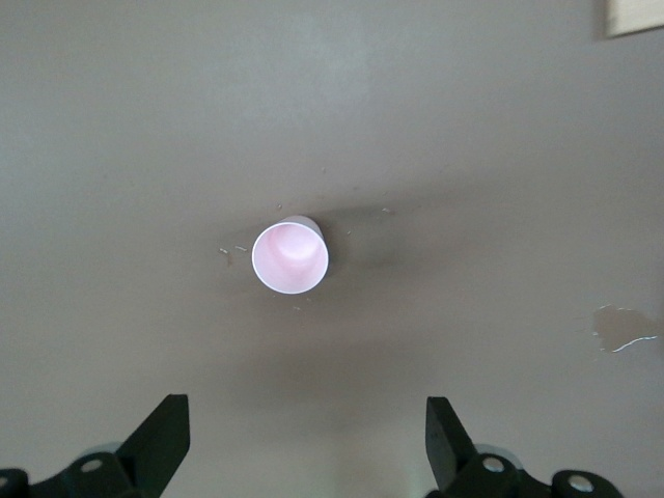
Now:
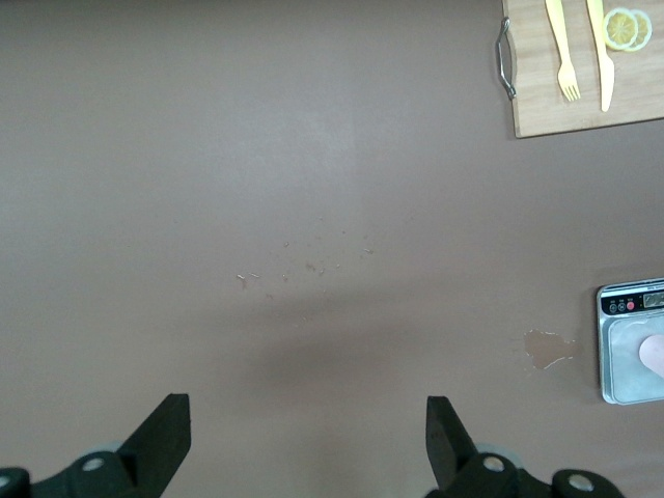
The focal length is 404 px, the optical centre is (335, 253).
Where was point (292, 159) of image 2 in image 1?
[278, 87]
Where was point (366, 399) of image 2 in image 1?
[389, 390]
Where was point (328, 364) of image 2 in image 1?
[340, 352]
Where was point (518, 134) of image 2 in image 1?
[613, 29]
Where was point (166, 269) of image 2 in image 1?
[129, 244]
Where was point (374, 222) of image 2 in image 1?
[395, 172]
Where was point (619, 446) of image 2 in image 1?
out of view
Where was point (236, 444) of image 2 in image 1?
[237, 439]
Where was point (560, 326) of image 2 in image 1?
[643, 300]
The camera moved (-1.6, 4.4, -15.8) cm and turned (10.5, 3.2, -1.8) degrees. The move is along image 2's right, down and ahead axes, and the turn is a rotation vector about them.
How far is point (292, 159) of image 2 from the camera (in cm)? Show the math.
Same point in image 1: (278, 87)
Lens distortion: small
Without the rotation = (278, 87) rotated by (-10.5, -3.2, 1.8) degrees = (262, 165)
Shift in x = 262 - 292 = -30 px
Pixels from centre = 262 - 335 = -73 px
Depth = (focal length × move right - pixels from centre × move ahead) / shift = (404 × (-1.6) - (-73) × (-15.8)) / (-30) = (-646.4 - 1153.4) / (-30) = -1799.8 / (-30) = 60.0 cm
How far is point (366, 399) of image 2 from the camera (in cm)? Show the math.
Same point in image 1: (389, 390)
Lens distortion: small
Without the rotation = (389, 390) rotated by (-10.5, -3.2, 1.8) degrees = (364, 479)
Shift in y = 479 - 399 = 80 px
Pixels from centre = 479 - 253 = 226 px
Depth = (focal length × move down - pixels from centre × move ahead) / shift = (404 × 4.4 - 226 × (-15.8)) / 80 = (1777.6 - (-3570.8)) / 80 = 5348.4 / 80 = 66.9 cm
